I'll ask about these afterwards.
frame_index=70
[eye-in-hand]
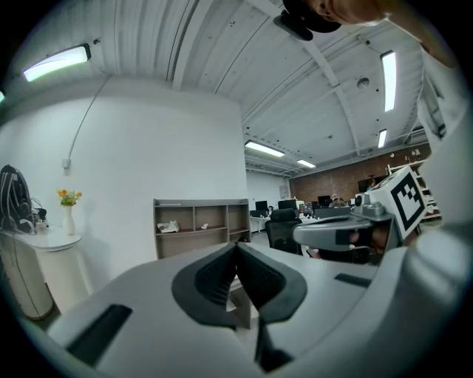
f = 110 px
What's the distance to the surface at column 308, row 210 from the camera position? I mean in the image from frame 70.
2.67 m
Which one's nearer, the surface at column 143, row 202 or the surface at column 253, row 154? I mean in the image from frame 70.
The surface at column 143, row 202
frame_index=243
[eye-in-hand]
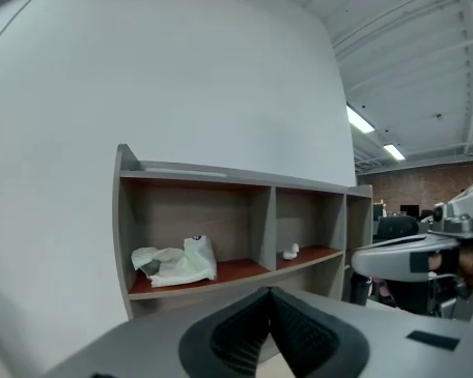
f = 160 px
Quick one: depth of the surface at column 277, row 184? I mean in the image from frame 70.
5.19 m
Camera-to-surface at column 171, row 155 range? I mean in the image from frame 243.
0.42 m
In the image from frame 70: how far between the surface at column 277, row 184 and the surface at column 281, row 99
4.07 m
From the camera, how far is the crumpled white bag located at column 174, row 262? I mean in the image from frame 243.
0.27 m
